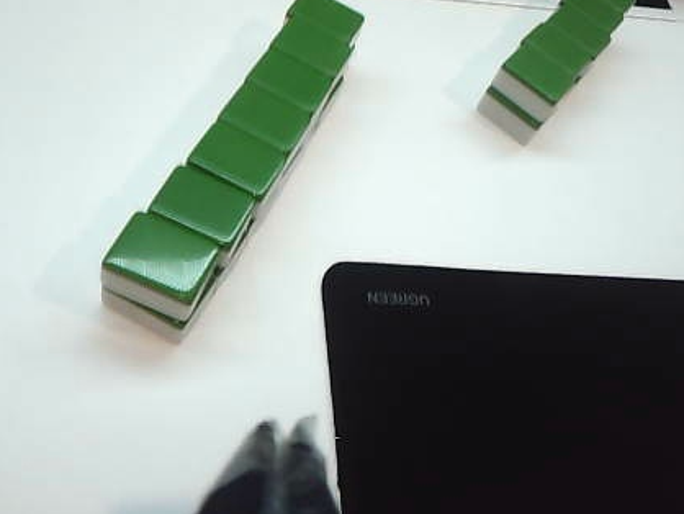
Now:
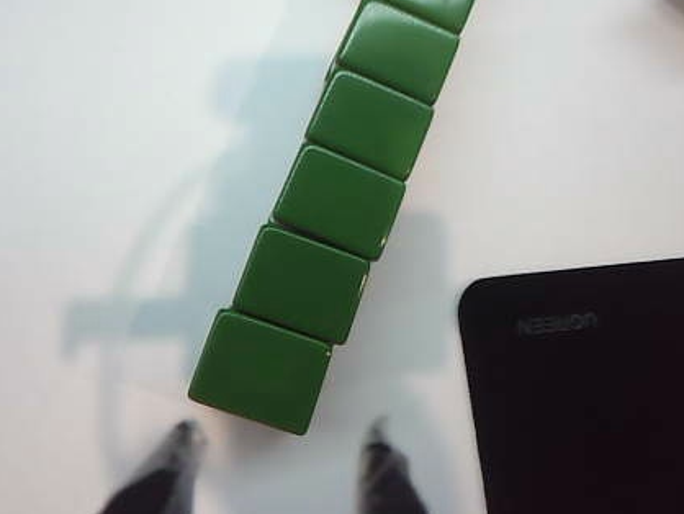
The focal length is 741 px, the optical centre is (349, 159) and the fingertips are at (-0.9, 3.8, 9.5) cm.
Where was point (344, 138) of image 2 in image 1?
[246, 119]
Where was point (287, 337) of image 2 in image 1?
[186, 233]
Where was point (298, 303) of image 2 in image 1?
[197, 214]
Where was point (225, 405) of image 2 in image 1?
[129, 271]
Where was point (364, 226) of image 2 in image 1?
[254, 172]
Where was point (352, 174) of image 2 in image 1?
[249, 140]
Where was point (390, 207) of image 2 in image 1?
[275, 163]
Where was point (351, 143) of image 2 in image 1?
[250, 123]
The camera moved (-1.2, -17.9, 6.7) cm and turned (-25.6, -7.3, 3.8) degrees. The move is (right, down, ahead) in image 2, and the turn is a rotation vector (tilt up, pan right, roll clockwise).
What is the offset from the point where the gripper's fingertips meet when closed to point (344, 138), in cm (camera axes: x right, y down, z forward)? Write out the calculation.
Same point in image 1: (246, 119)
Lens distortion: small
Corrected for the turn = (246, 119) rotated by (25.6, 7.3, -3.8) degrees = (320, -239)
Shift in y = -239 − 138 = -377 px
Pixels from centre = -239 − 159 = -398 px
Depth = (focal length × move down − pixels from centre × move ahead) ÷ shift = (741 × (-17.9) − (-398) × 6.7) ÷ (-377) = (-13263.9 − (-2666.6)) ÷ (-377) = -10597.3 ÷ (-377) = 28.1 cm
Right of the camera = (x − centre x) × depth ÷ focal length = (344 − 349) × 28.1 ÷ 741 = -0.2 cm
Down from the camera = (y − centre y) × depth ÷ focal length = (138 − 159) × 28.1 ÷ 741 = -0.8 cm
From the fingertips = (right, down, depth) − fingertips = (-0.2, -0.8, 28.1) − (-0.9, 3.8, 9.5) = (0.7, -4.6, 18.6) cm
Between the fingers? no
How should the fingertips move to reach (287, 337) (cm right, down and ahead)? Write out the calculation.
Same point in image 1: (186, 233)
Lens distortion: small
Corrected for the turn = (186, 233) rotated by (25.6, 7.3, -3.8) degrees = (272, -99)
Shift in y = -99 − 337 = -436 px
Pixels from centre = -99 − 159 = -258 px
Depth = (focal length × move down − pixels from centre × move ahead) ÷ shift = (741 × (-17.9) − (-258) × 6.7) ÷ (-436) = (-13263.9 − (-1728.6)) ÷ (-436) = -11535.3 ÷ (-436) = 26.5 cm
Right of the camera = (x − centre x) × depth ÷ focal length = (287 − 349) × 26.5 ÷ 741 = -2.2 cm
Down from the camera = (y − centre y) × depth ÷ focal length = (337 − 159) × 26.5 ÷ 741 = 6.4 cm
From the fingertips = (right, down, depth) − fingertips = (-2.2, 6.4, 26.5) − (-0.9, 3.8, 9.5) = (-1.3, 2.6, 17.0) cm
Between the fingers? no
